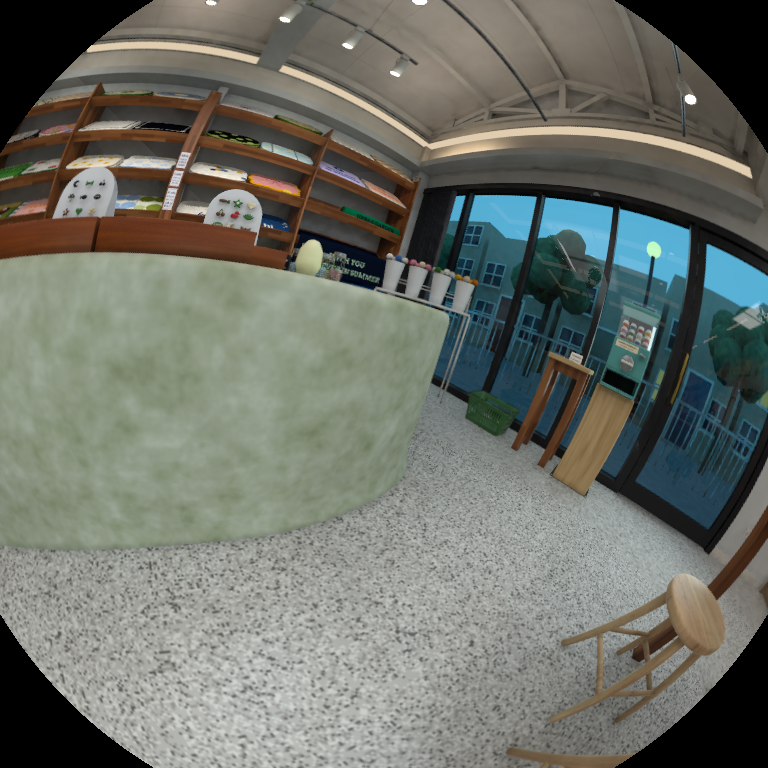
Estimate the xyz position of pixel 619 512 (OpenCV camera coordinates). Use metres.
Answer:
(1.698, 0.926, 1.258)

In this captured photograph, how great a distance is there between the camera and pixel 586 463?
142.2cm

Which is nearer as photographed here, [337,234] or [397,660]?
[397,660]

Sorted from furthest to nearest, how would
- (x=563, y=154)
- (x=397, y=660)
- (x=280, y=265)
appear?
(x=563, y=154) > (x=280, y=265) > (x=397, y=660)

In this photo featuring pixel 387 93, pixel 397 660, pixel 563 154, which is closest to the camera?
pixel 397 660

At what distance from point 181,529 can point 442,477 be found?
1.216 metres

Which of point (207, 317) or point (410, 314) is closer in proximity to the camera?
point (207, 317)

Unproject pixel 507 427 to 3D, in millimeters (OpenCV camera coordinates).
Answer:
(1063, 375, 2138)

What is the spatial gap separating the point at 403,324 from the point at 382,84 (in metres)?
3.561

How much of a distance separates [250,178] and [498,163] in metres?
2.559

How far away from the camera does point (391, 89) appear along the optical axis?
73.70 inches

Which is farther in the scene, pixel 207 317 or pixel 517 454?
pixel 517 454

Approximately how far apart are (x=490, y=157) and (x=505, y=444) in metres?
2.923

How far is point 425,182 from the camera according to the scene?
297.6 centimetres

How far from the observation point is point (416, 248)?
303.5 cm

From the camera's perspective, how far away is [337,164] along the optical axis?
237.0cm

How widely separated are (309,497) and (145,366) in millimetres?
640

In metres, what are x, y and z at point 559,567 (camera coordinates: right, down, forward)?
(0.776, 0.811, 0.818)

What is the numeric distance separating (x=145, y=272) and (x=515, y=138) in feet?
11.471

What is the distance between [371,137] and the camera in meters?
2.211

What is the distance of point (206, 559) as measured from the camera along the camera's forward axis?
1.845 feet

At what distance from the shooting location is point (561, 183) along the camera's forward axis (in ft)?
5.624

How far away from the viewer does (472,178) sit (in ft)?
8.122
